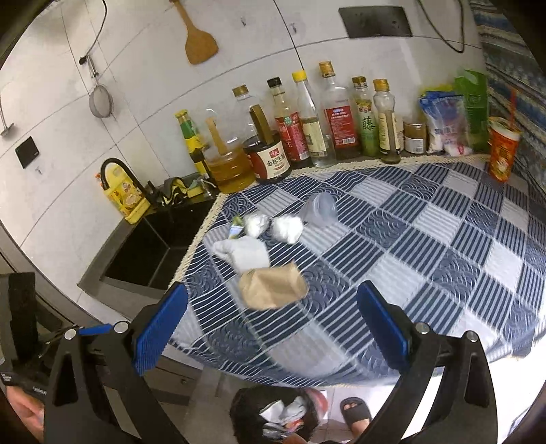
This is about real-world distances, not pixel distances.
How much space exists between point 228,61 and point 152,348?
23.37 inches

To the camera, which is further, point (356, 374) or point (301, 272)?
point (301, 272)

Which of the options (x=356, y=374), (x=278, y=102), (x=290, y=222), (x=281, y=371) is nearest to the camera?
(x=356, y=374)

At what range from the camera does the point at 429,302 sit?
19.6 cm

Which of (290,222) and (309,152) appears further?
(309,152)

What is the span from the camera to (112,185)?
62.1 cm

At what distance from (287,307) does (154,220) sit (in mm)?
680

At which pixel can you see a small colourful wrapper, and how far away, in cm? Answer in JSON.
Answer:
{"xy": [235, 229], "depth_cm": 36.7}

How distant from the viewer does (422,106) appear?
0.35 m

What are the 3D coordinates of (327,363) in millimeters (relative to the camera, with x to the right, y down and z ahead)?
(66, 160, 200)

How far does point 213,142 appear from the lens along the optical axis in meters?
0.50

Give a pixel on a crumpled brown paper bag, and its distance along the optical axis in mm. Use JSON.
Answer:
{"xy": [271, 287], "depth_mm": 262}

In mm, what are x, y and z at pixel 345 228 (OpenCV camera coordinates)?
(127, 3, 340)

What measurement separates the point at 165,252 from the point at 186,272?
1.650 ft

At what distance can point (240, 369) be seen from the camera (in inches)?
13.74

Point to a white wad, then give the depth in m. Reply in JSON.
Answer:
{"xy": [287, 229], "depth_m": 0.343}

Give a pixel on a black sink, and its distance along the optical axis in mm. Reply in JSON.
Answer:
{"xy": [147, 253], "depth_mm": 729}

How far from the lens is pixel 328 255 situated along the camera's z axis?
1.031 ft

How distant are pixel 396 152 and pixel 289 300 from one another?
1.293 ft

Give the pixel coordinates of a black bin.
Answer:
(246, 410)

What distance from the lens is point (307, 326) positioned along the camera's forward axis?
0.24m

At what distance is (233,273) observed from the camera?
0.36m

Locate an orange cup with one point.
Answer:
[502,150]
